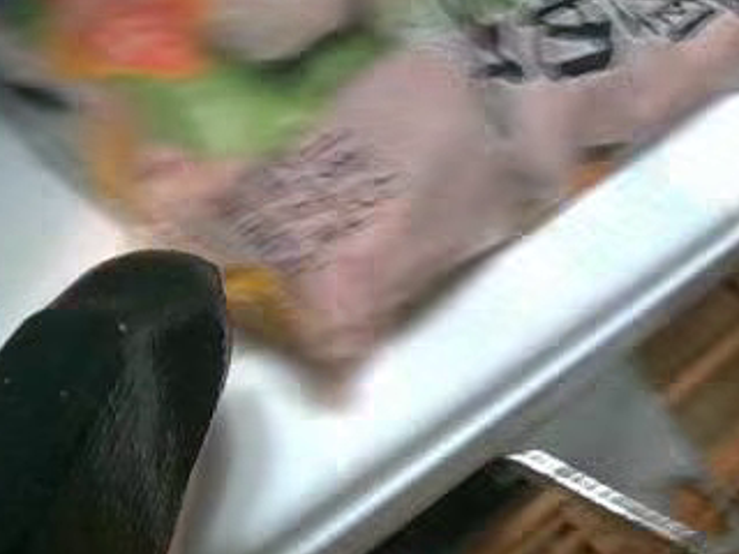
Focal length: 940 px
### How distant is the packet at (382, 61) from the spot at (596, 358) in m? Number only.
0.064

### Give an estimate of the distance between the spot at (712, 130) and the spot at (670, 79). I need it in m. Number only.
0.035

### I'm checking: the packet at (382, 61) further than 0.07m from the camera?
Yes.

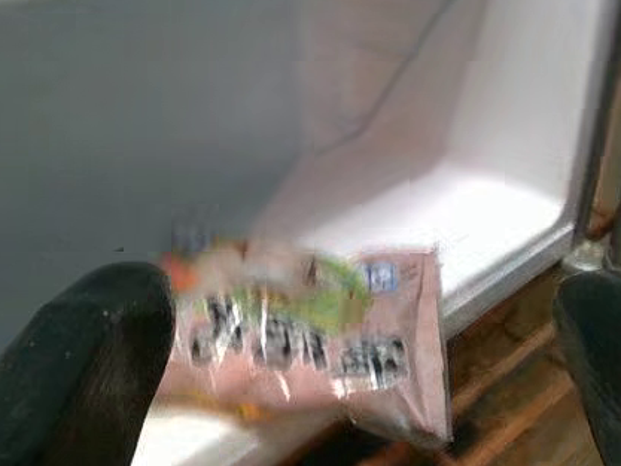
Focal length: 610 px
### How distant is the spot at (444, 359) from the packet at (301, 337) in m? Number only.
0.065

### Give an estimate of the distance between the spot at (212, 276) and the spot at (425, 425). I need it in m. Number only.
0.121

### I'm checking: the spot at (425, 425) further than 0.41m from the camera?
No.

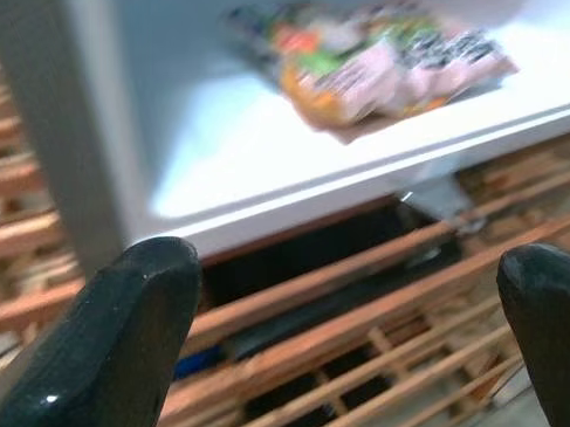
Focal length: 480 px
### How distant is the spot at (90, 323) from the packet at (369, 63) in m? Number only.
0.219

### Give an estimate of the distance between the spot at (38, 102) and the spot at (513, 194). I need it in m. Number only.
0.274

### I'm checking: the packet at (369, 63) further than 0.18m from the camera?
Yes.

